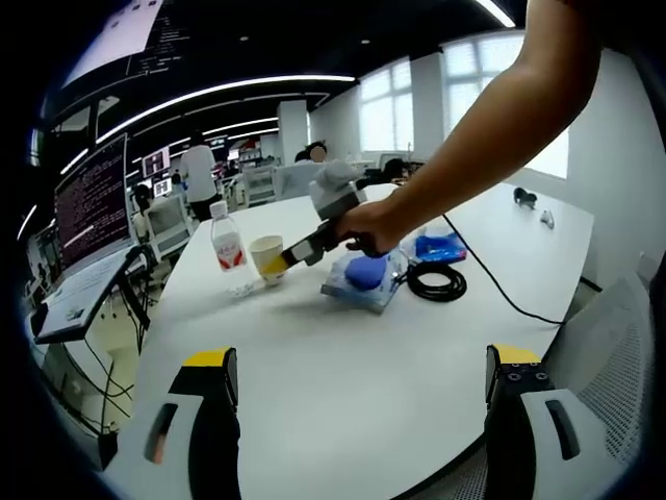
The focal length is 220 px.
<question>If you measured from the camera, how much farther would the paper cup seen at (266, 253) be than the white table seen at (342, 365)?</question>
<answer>approx. 120mm</answer>
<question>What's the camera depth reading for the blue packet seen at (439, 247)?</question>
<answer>approx. 471mm</answer>
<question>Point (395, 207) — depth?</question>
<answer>approx. 261mm</answer>
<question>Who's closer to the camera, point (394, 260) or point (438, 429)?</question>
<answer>point (438, 429)</answer>
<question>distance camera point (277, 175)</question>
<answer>approx. 1572mm</answer>
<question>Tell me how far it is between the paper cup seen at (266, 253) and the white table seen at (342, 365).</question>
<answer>approx. 230mm</answer>
